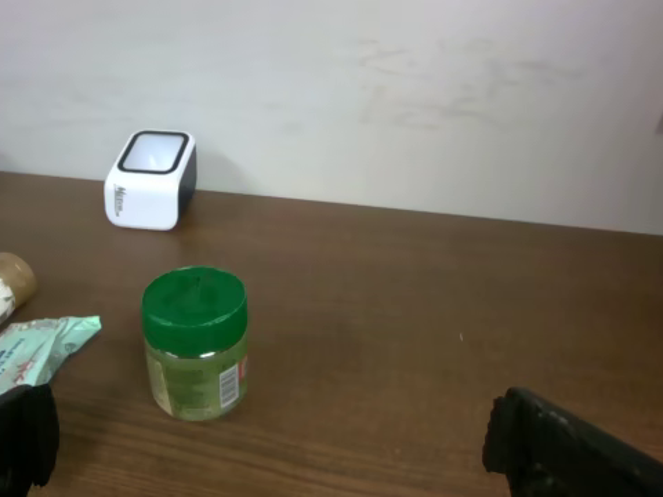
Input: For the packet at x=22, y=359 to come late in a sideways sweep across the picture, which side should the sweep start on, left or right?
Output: Right.
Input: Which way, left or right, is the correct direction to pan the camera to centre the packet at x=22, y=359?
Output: Left.
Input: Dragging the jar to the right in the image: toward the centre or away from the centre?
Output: Toward the centre.
